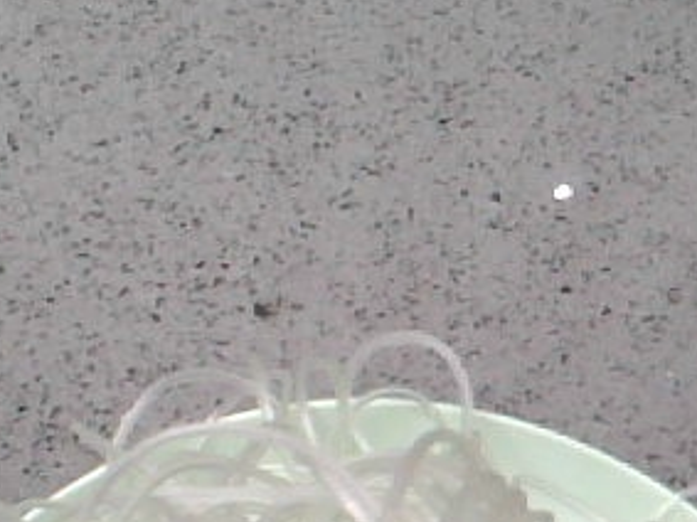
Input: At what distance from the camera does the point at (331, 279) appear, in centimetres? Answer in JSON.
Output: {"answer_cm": 28.4}
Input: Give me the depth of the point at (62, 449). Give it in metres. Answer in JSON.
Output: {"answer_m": 0.255}
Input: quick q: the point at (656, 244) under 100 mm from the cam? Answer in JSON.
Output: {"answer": false}
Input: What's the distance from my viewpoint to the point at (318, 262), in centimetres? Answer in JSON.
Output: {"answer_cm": 28.7}
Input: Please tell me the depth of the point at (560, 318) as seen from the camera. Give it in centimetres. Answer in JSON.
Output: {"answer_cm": 27.8}
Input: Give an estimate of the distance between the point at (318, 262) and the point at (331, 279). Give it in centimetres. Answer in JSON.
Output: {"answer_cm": 0.6}
